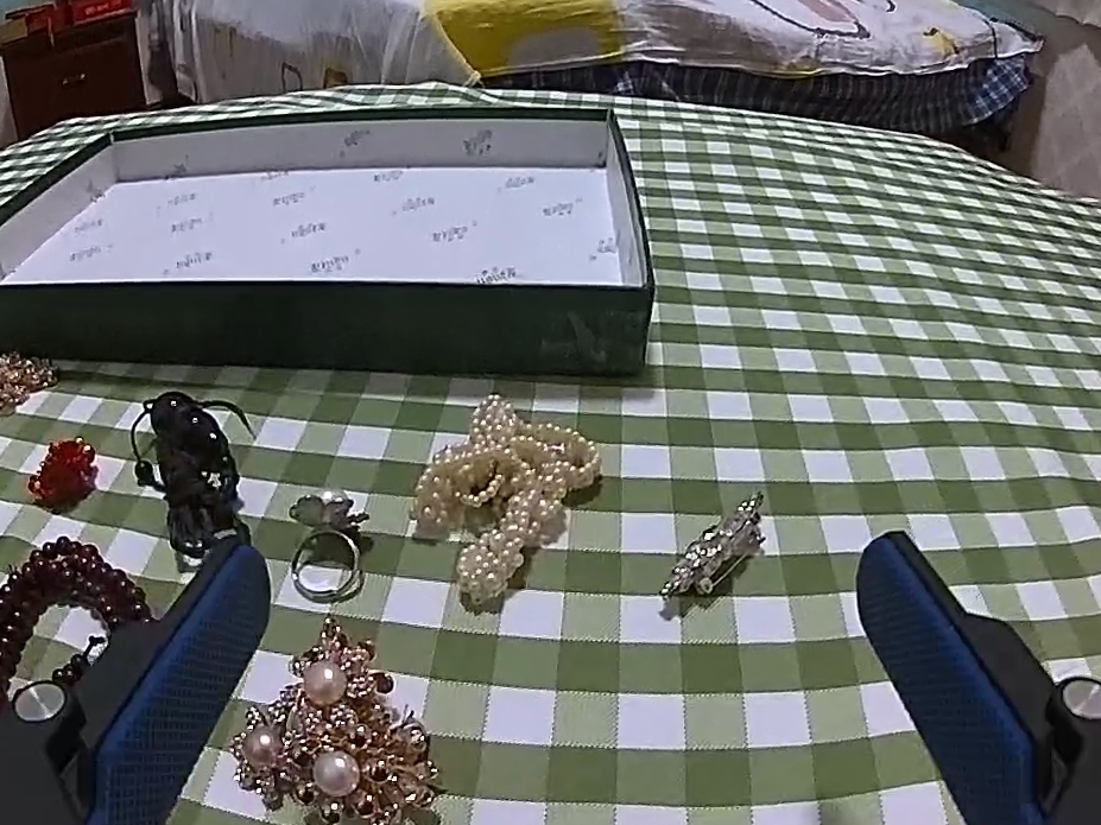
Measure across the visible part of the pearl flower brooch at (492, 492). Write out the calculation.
Physical span ≈ 3.6 cm
Opposite edges: (445, 451), (548, 540)
Span in pixels = √((548 − 445)² + (540 − 451)²) = 136 px
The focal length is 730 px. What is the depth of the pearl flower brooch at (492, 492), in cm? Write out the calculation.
Depth = focal length × physical span / span in pixels = 730 × 3.6 / 136 = 19.3 cm
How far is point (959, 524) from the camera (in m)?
0.19
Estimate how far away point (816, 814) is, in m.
0.12
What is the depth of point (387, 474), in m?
0.21
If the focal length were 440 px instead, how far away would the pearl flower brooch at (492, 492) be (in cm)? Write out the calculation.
Depth = focal length × physical span / span in pixels = 440 × 3.6 / 136 = 11.6 cm
